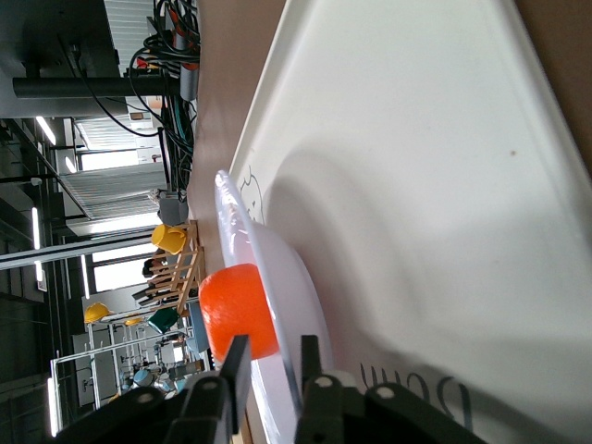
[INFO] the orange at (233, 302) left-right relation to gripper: left
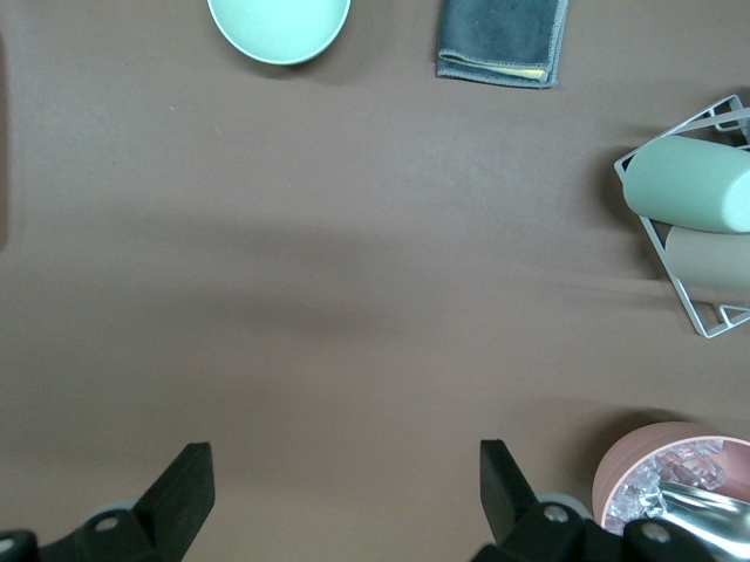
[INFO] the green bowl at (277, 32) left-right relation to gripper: left
